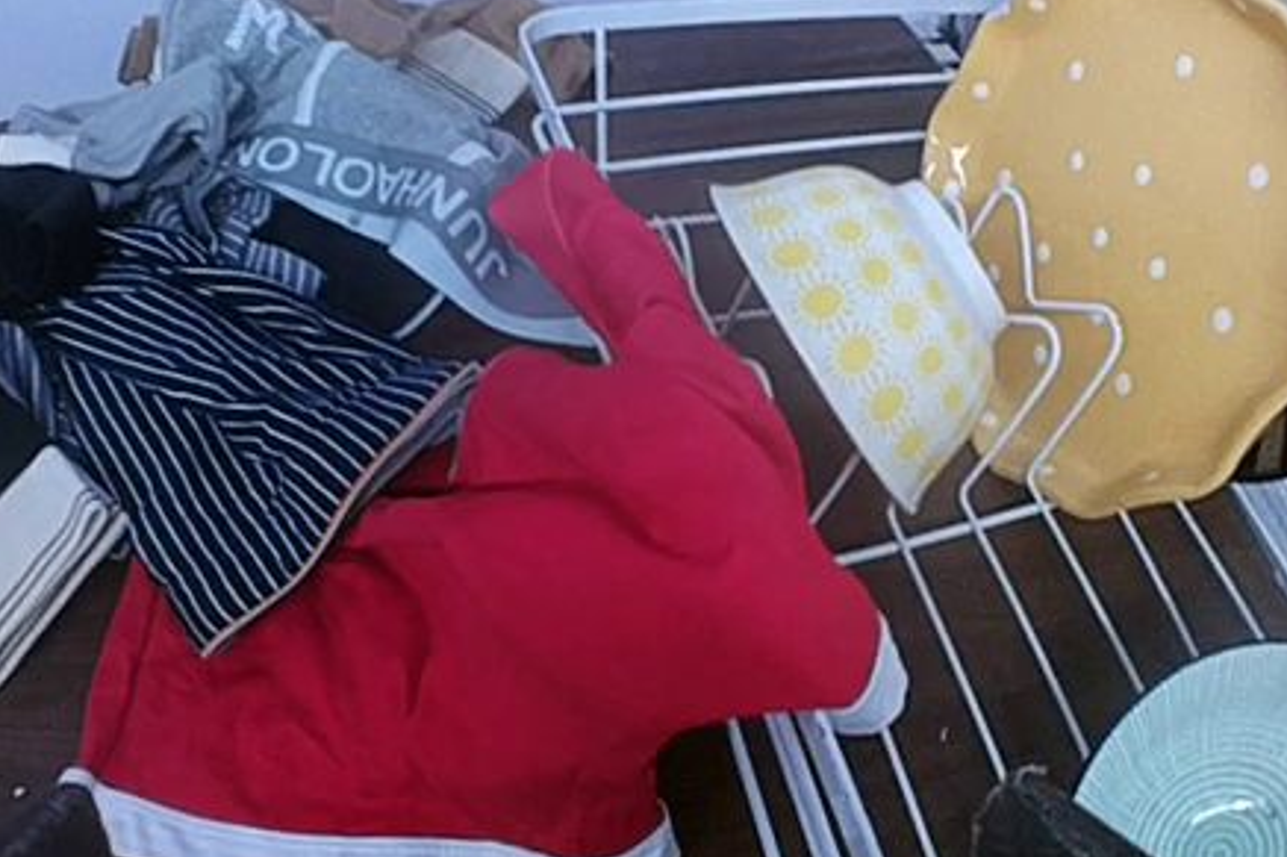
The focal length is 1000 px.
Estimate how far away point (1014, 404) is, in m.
0.317
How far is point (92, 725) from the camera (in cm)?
28.6
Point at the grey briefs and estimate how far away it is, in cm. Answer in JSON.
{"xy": [343, 151], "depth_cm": 43.2}
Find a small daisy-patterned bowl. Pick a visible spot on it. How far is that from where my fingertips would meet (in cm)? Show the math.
Where the fingertips would meet: pixel (544, 855), depth ≈ 9.2 cm
Small daisy-patterned bowl: pixel (855, 313), depth ≈ 25.3 cm
Forward = object depth − fingertip depth = 25.3 − 9.2 = 16.1 cm
Right of the fingertips ≈ 8.4 cm
Down from the fingertips ≈ -5.6 cm
Total distance = √(forward² + right² + down²) = √(16.1² + 8.4² + (-5.6)²) = 19.0 cm
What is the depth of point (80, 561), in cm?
30.9
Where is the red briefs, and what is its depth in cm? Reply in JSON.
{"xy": [516, 625], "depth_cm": 21.4}
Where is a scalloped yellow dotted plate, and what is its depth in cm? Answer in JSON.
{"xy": [1150, 184], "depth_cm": 28.6}
